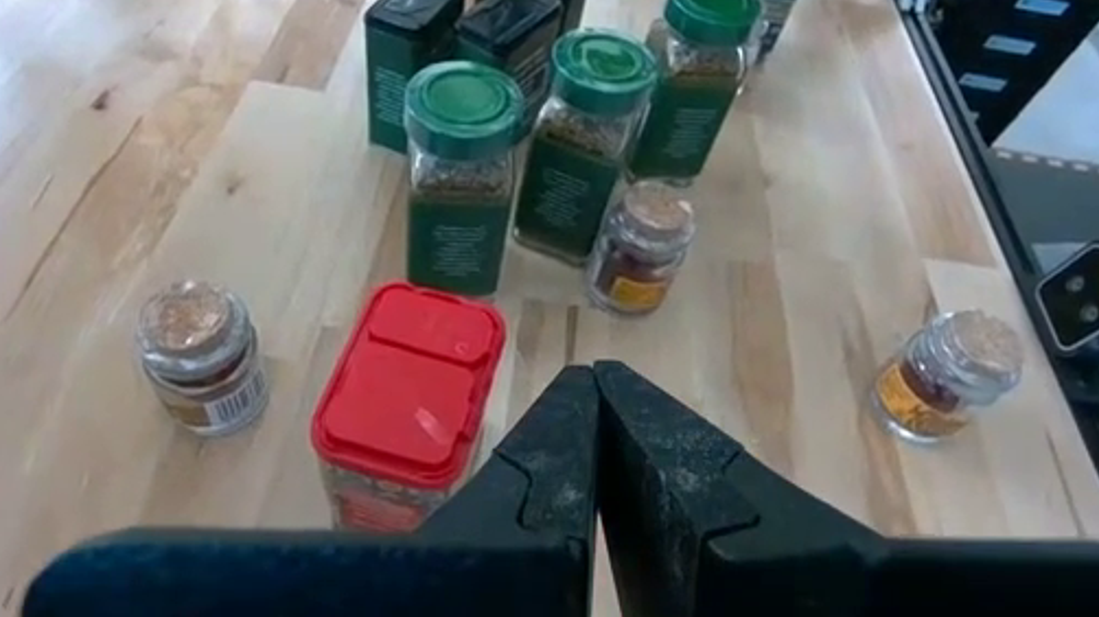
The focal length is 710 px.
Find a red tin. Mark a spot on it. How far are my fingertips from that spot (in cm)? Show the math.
Where the fingertips would meet: pixel (584, 395), depth: about 11.0 cm
Red tin: pixel (410, 397), depth: about 21.6 cm
Ahead = object depth - fingertip depth = 21.6 - 11.0 = 10.6 cm
Right of the fingertips: about -4.3 cm
Down from the fingertips: about 1.9 cm
Straight-line distance = sqrt(ahead^2 + right^2 + down^2) = sqrt(10.6^2 + (-4.3)^2 + 1.9^2) = 11.6 cm
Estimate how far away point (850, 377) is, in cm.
34.2
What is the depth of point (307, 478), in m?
0.279
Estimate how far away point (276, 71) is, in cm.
42.7
